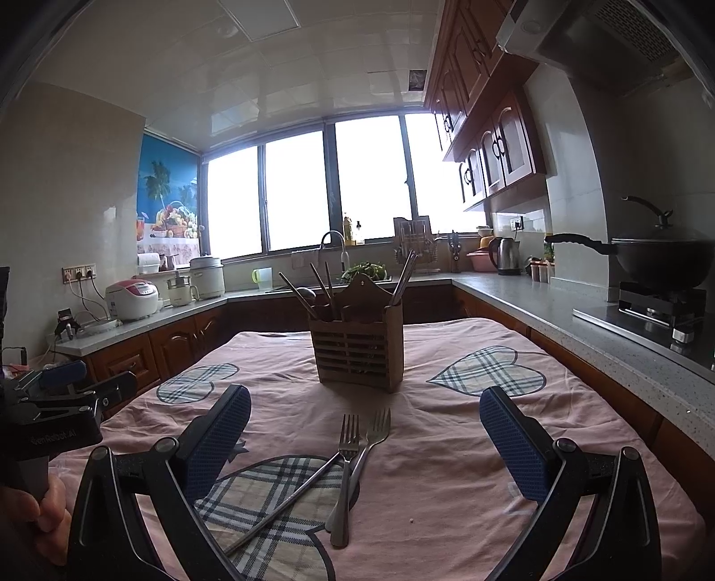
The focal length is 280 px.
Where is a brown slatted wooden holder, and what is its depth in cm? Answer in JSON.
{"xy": [361, 347], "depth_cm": 43.0}
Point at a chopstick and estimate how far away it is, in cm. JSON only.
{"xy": [304, 487], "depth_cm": 22.4}
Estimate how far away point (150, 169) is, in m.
1.500
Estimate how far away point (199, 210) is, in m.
2.259
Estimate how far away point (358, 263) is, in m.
2.059
